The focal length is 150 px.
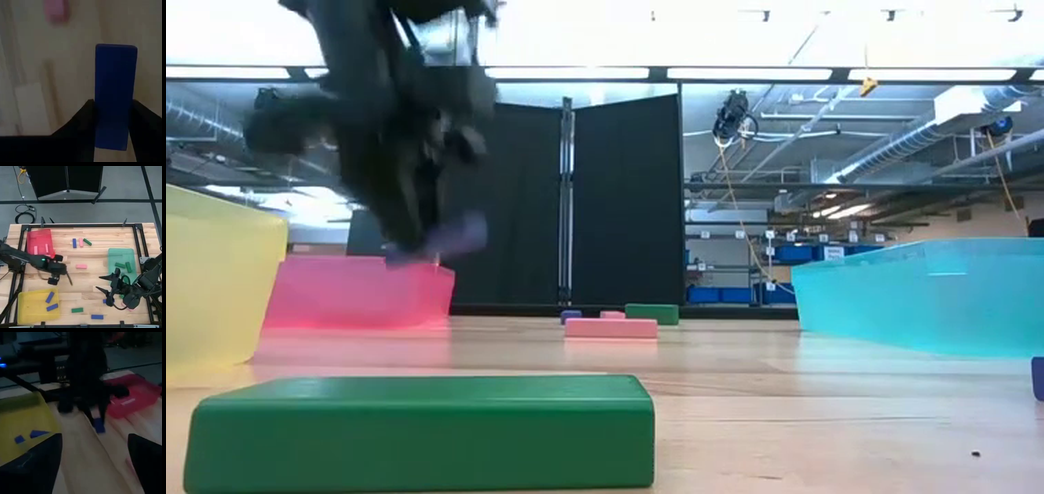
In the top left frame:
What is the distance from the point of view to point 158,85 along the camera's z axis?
15.6 cm

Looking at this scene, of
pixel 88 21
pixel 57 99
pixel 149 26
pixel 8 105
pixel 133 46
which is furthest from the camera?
pixel 8 105

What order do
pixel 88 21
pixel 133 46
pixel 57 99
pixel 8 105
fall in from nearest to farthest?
pixel 133 46 < pixel 88 21 < pixel 57 99 < pixel 8 105

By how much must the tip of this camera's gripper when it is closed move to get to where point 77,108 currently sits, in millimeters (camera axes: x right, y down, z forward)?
(-29, 16, 84)

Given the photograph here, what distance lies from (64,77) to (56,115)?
52 millimetres

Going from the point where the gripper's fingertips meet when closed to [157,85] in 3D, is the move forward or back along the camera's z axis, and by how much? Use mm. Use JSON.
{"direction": "forward", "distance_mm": 49}

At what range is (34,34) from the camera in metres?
0.20

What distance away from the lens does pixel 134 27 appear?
161mm

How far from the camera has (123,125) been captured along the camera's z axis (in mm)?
95

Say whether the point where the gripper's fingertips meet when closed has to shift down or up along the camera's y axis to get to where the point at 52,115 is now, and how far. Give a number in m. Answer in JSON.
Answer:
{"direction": "down", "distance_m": 0.026}

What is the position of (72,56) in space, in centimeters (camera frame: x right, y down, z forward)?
(-1.0, -3.2, 18.8)

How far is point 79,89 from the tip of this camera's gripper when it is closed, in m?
0.09

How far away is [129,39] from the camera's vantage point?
163mm

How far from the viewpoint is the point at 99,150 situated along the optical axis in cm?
18.5

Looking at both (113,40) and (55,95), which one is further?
(55,95)

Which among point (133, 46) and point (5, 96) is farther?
point (5, 96)

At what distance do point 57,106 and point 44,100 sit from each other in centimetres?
2.0

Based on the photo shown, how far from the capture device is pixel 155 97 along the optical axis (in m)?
0.16

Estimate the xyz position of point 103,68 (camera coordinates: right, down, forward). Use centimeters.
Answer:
(1.4, -0.8, 8.9)

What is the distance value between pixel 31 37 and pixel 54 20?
0.129 ft

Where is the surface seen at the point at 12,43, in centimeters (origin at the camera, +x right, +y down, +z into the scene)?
(-9.4, -5.3, 21.7)

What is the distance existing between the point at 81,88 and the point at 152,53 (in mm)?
94

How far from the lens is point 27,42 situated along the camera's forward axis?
0.686 feet

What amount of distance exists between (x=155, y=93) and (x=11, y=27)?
0.688 ft

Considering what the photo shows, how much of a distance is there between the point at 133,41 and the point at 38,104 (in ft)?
0.49

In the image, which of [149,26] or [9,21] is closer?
[149,26]

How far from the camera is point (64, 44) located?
191 millimetres
